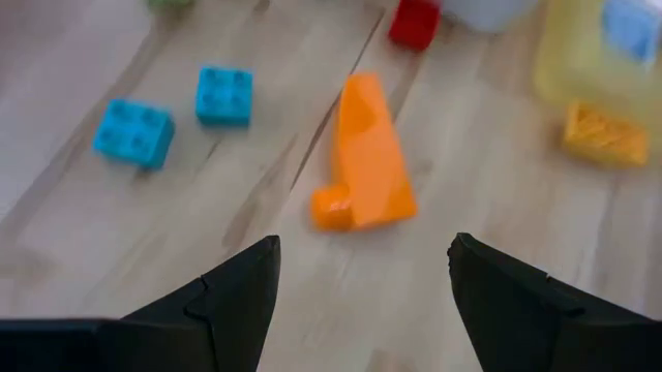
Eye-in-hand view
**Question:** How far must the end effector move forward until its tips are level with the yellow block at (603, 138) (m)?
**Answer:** 0.154 meters

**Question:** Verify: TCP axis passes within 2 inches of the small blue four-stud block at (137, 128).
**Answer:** No

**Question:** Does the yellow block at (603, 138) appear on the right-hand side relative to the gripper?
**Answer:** Yes

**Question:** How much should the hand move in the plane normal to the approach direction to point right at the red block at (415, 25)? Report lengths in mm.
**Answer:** Right 49 millimeters, then up 85 millimeters

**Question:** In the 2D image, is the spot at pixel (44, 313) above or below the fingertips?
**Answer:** Below

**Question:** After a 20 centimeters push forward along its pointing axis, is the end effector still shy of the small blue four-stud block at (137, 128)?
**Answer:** No

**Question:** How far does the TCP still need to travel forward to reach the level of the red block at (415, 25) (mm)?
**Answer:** 173 millimeters

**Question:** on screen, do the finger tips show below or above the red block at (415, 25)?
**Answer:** Below

